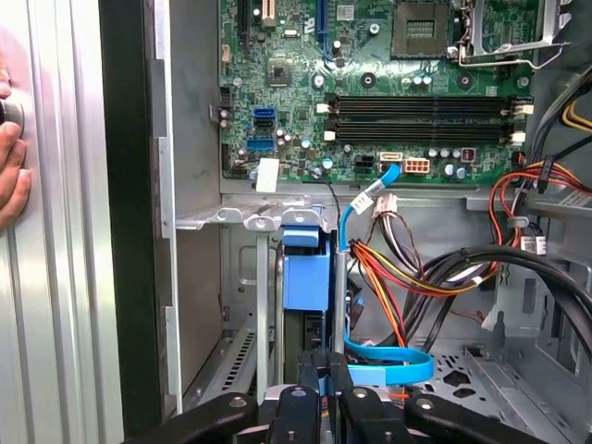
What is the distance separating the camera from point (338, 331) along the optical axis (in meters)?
0.185

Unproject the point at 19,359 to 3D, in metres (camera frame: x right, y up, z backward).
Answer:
(-0.281, -0.135, -0.367)

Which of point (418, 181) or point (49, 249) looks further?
point (49, 249)

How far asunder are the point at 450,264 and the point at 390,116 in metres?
0.122

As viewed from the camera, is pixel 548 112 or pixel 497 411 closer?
pixel 497 411

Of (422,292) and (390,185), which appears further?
(390,185)

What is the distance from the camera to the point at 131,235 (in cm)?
15.9

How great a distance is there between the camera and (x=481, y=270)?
0.269 m

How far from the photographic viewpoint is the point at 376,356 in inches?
8.78

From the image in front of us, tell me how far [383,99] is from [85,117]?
263mm

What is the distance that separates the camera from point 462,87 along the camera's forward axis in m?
0.283

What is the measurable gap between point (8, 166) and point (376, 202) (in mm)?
320

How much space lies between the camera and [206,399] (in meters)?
0.222

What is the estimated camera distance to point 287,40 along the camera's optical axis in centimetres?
28.9

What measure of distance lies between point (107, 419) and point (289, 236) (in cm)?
34.4

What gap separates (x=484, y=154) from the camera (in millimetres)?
289

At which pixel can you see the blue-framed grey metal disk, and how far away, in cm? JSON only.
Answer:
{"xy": [306, 277], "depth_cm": 17.2}

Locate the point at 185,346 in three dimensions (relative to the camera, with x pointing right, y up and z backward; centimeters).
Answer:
(-7.1, -7.7, -23.4)
